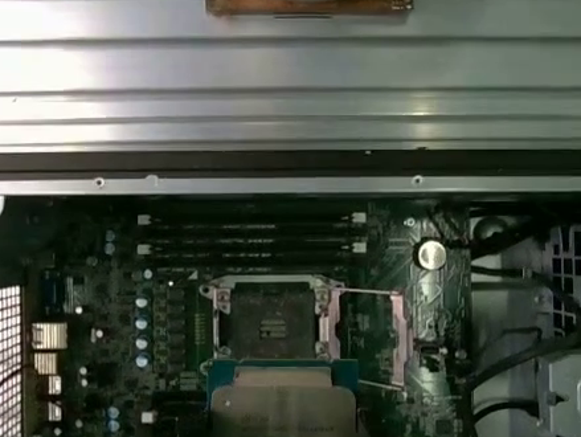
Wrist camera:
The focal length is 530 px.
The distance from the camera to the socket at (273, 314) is 370 millimetres.
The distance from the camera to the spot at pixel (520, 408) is 392 millimetres.
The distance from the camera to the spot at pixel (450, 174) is 233 millimetres.
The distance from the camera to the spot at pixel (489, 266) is 405 millimetres.
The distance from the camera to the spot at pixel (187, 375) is 365 millimetres.
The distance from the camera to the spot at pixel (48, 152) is 220 millimetres.
